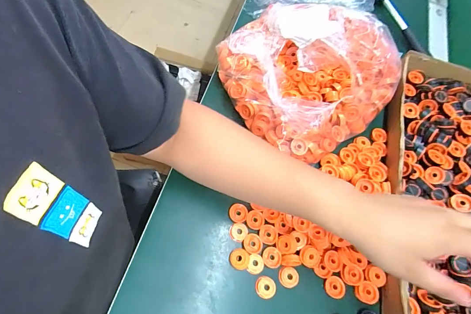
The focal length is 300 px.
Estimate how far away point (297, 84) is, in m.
0.412
